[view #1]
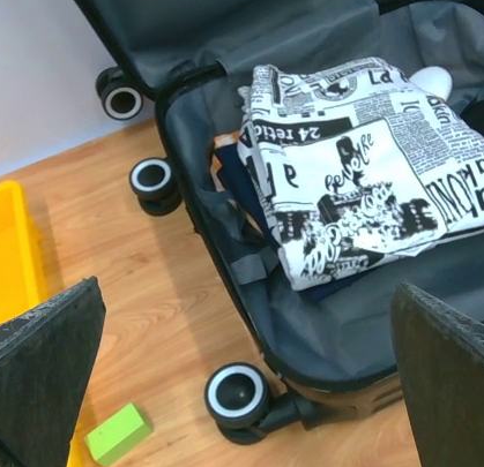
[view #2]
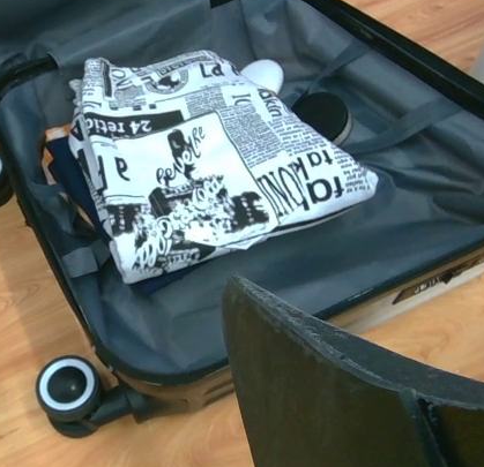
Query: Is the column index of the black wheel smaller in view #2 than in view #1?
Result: yes
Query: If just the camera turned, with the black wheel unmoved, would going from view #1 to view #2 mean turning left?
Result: no
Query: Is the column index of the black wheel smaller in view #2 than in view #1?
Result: yes
